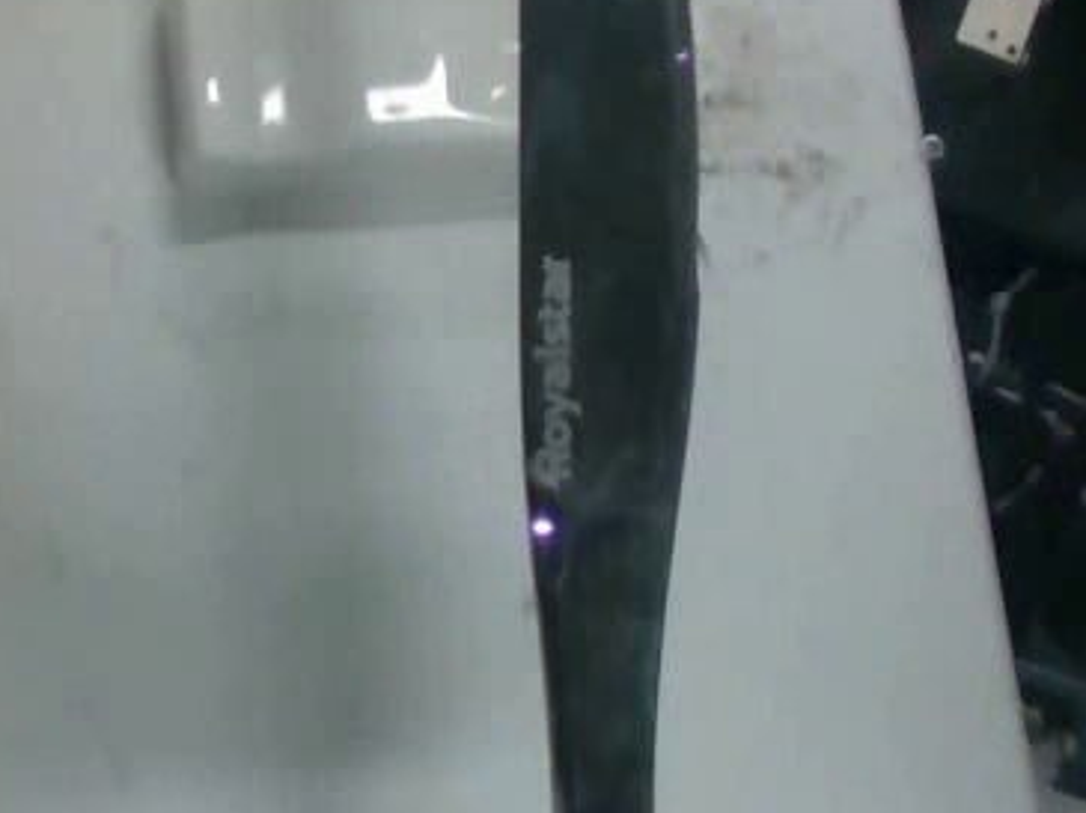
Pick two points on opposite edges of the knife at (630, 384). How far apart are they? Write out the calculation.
Physical span: about 1.5 cm
Opposite edges: (522, 384), (691, 384)
Apparent span = 691 - 522 = 169 px
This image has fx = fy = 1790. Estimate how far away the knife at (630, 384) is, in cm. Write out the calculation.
Distance from the camera = focal length * physical span / apparent span = 1790 * 1.5 / 169 = 15.9 cm
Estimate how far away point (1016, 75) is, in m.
0.53
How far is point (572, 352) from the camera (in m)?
0.16
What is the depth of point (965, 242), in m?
0.61
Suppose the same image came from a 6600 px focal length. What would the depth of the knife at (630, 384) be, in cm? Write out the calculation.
Distance from the camera = focal length * physical span / apparent span = 6600 * 1.5 / 169 = 58.6 cm
